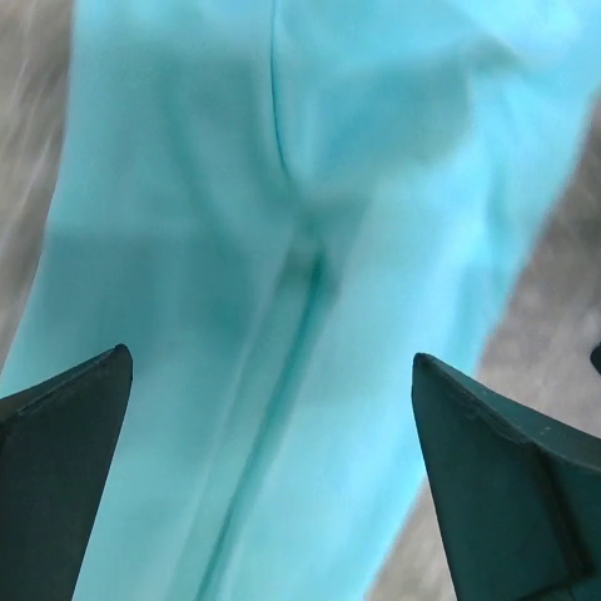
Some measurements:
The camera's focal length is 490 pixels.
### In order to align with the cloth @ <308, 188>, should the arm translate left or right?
right

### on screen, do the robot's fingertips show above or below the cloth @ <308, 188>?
below

